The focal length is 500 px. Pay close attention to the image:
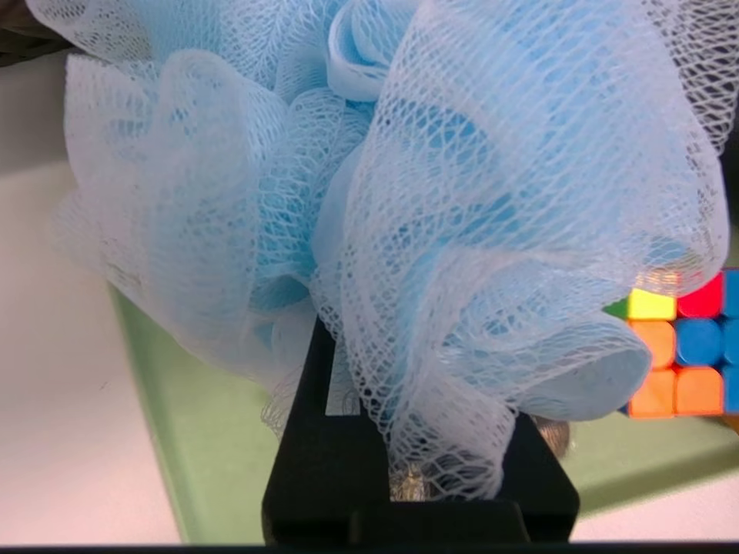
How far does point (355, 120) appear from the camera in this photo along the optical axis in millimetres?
143

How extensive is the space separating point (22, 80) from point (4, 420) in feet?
0.53

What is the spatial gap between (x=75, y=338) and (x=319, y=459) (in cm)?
18.2

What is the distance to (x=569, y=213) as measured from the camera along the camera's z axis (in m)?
0.11

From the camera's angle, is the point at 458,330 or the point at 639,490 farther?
the point at 639,490

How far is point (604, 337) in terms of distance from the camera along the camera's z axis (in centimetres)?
12.1

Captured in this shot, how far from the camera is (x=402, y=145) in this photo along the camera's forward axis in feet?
0.36

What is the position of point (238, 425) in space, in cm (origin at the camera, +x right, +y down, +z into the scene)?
(-6.3, 7.1, 23.3)

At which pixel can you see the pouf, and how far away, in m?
(391, 201), 0.109 m

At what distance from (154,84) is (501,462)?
0.14 m

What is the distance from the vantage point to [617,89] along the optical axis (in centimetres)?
11.0

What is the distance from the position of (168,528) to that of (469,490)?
19.3cm

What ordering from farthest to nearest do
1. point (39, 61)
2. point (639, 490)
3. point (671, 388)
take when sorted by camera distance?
point (639, 490) > point (39, 61) > point (671, 388)

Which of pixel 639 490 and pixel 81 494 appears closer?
pixel 81 494

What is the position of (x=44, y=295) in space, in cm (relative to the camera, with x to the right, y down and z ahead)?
(-15.4, 0.9, 22.5)

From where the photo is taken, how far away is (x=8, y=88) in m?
0.22

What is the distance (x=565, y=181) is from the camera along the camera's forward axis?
4.30 inches

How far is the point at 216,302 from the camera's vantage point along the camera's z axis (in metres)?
0.14
